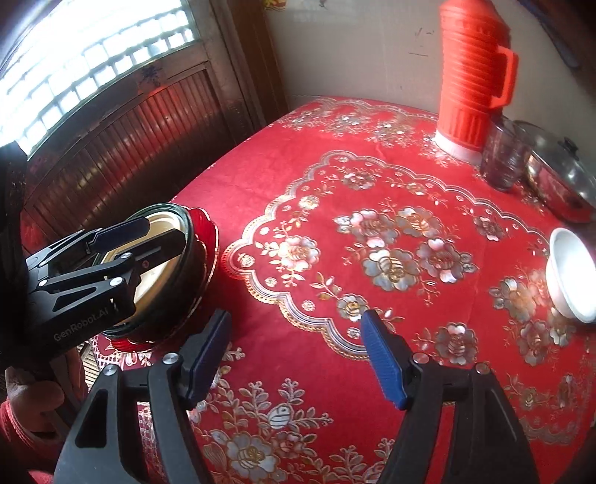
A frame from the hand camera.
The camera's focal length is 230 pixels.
Measured from the camera, pixel (415, 254) is 23.0 centimeters away.
The estimated depth of pixel (325, 344) from the camera is 19.7 centimeters.
The distance from the camera to pixel (229, 389) is 18.4 centimeters.
